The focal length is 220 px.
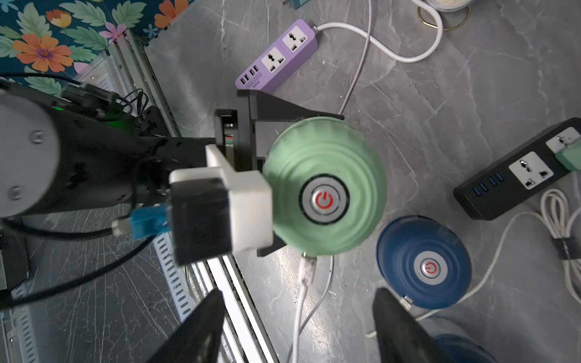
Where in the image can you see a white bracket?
(249, 200)

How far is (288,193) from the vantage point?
5.23 inches

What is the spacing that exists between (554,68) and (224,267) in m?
0.57

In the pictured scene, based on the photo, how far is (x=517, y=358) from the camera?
0.925 feet

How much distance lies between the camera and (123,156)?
16.1 cm

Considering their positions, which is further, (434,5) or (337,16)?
(337,16)

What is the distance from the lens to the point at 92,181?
0.14 meters

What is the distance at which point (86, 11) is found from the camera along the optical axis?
47.0 centimetres

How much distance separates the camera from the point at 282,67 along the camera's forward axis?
38.1 cm

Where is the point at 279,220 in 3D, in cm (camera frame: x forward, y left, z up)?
(14.0, 0.6, -2.2)

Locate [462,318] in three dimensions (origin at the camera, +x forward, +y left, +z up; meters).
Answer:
(0.301, -0.229, -0.170)

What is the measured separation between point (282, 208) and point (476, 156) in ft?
1.08

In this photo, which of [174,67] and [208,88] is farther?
[174,67]

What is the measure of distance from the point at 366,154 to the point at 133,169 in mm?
168

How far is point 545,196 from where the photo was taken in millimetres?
280

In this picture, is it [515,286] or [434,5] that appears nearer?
[515,286]

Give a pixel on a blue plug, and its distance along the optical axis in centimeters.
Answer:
(147, 222), 10.5 centimeters

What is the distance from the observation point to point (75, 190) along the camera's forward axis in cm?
13.1

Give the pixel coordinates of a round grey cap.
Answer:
(5, 160)

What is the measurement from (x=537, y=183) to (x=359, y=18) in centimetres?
34.5
